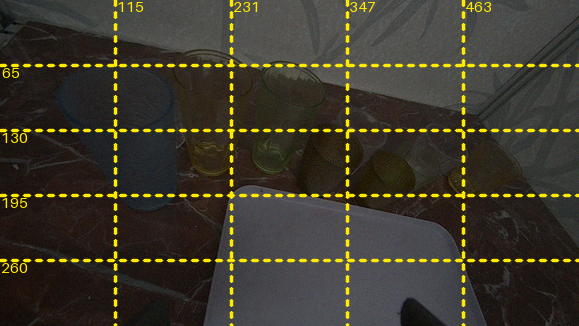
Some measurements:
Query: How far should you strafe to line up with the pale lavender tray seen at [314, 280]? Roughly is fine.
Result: Right by 0.04 m
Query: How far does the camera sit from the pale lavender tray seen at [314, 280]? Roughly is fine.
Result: Approx. 0.30 m
